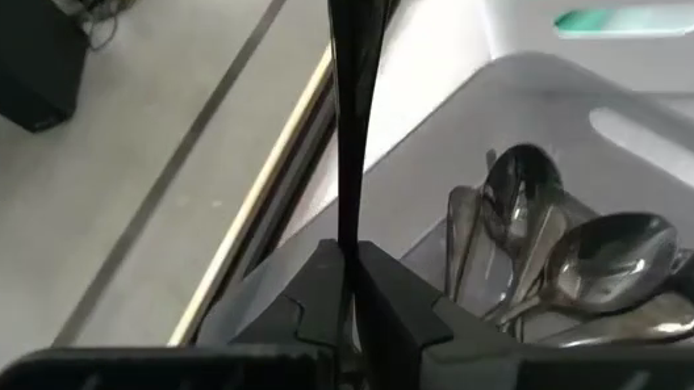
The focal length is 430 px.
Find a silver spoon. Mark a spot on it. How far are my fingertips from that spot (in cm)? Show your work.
Where the fingertips would meet: pixel (349, 257), depth: about 11.0 cm
Silver spoon: pixel (609, 269), depth: about 18.3 cm
Ahead = object depth - fingertip depth = 18.3 - 11.0 = 7.3 cm
Right of the fingertips: about 12.0 cm
Down from the fingertips: about 1.9 cm
Distance = sqrt(ahead^2 + right^2 + down^2) = sqrt(7.3^2 + 12.0^2 + 1.9^2) = 14.2 cm
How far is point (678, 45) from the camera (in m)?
0.20
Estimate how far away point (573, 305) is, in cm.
18.7
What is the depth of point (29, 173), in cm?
196.8
